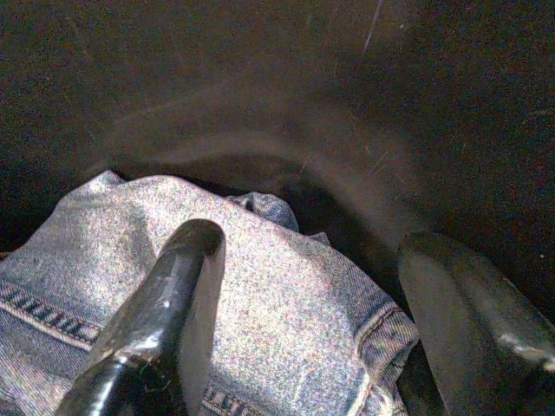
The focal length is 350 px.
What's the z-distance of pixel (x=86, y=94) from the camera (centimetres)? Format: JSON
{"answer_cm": 16.7}
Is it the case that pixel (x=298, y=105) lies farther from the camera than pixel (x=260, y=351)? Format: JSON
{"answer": false}
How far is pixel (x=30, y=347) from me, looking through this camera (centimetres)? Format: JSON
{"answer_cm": 15.6}
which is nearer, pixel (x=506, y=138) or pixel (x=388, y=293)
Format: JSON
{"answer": "pixel (x=506, y=138)"}
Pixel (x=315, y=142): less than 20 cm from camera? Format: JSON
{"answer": true}
